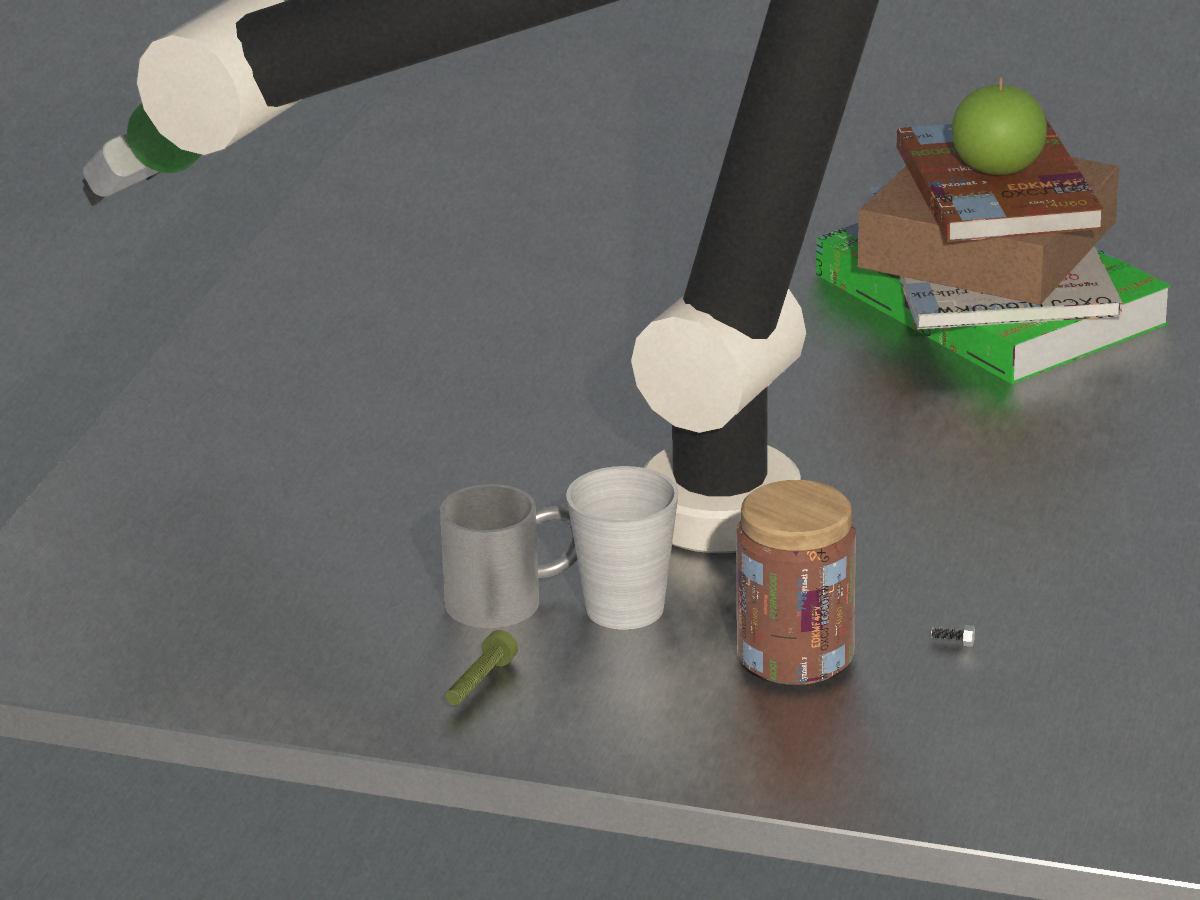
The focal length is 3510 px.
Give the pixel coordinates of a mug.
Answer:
[495,554]

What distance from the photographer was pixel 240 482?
261.6 cm

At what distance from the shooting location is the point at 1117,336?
2.778 meters

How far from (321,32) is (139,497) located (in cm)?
40.1

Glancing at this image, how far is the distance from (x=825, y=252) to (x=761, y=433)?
408 millimetres

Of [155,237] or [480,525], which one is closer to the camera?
[480,525]

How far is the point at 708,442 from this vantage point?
2490 millimetres

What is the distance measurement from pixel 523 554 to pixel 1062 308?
557 mm

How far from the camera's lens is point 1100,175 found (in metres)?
2.821

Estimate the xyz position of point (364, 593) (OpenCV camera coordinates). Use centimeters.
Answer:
(-16.6, 10.1, 247.3)

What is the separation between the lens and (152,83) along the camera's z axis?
246.8 centimetres

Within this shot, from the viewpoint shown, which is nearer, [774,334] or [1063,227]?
[774,334]

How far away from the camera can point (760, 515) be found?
7.607ft

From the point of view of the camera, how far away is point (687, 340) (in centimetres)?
244.0

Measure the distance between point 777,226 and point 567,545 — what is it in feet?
0.973

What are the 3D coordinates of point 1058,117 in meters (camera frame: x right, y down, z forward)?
(0.413, -0.300, 3.165)

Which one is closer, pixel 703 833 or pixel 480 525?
pixel 703 833

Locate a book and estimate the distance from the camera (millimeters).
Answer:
(998, 197), 2749 millimeters

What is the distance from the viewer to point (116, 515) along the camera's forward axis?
2.577 m
